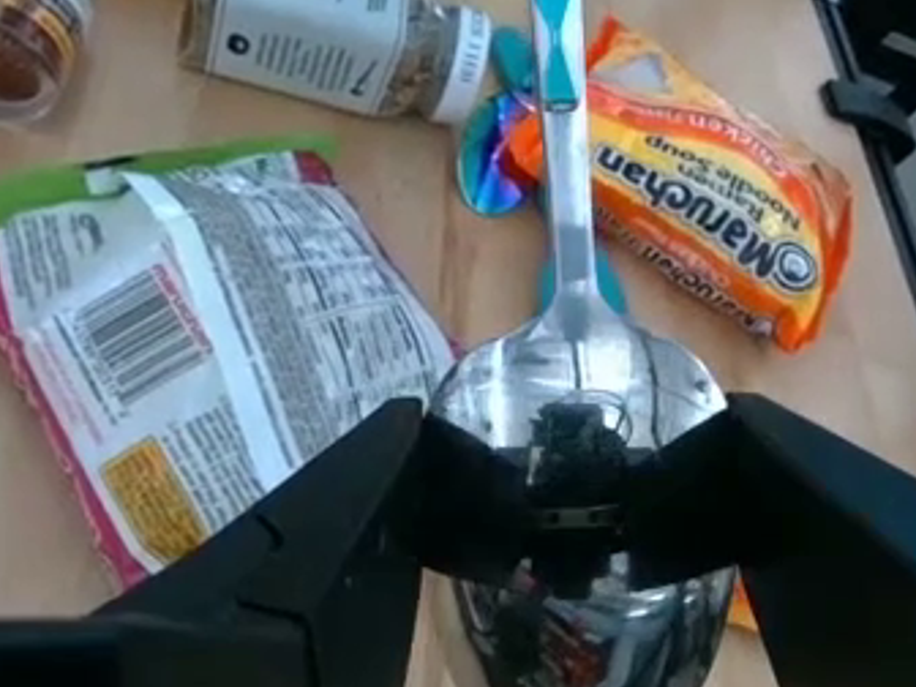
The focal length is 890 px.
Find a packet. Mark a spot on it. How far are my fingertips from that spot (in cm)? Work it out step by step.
Where the fingertips would meet: at (566, 424), depth ≈ 11.0 cm
Packet: at (208, 320), depth ≈ 22.1 cm
Forward = object depth − fingertip depth = 22.1 − 11.0 = 11.1 cm
Right of the fingertips ≈ -7.9 cm
Down from the fingertips ≈ -0.7 cm
Total distance = √(forward² + right² + down²) = √(11.1² + (-7.9)² + (-0.7)²) = 13.6 cm
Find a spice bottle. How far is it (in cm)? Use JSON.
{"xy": [317, 25], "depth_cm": 30.4}
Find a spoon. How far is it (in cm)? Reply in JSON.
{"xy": [582, 647], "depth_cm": 9.4}
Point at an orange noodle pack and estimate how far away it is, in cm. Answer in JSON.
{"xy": [723, 197], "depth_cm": 33.6}
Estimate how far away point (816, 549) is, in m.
0.08
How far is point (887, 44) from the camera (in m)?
0.70
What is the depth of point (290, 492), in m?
0.08
